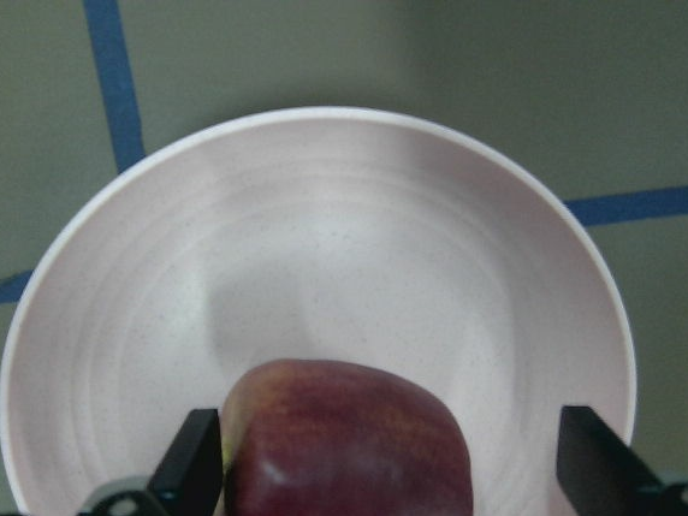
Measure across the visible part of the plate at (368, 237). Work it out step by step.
Real size ≈ 18.3 cm
Opposite edges: (22, 298), (633, 367)
Size in pixels = √((633 - 22)² + (367 - 298)²) = 615 px
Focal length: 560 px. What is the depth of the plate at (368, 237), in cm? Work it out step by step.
Distance = focal length · real size / size in pixels = 560 · 18.3 / 615 = 16.7 cm
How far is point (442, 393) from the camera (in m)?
0.20
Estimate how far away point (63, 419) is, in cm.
17.7
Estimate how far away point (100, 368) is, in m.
0.18
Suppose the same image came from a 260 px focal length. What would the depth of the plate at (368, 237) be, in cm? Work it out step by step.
Distance = focal length · real size / size in pixels = 260 · 18.3 / 615 = 7.7 cm
